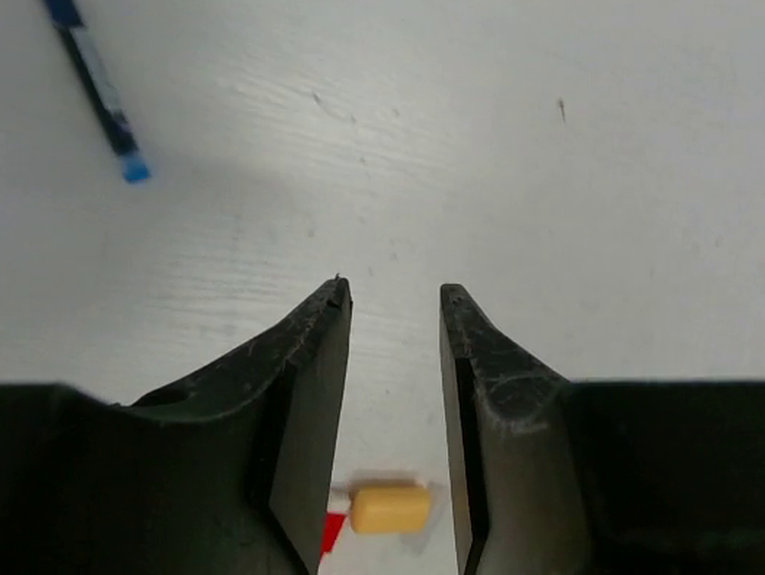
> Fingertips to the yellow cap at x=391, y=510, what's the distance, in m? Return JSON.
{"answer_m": 0.194}
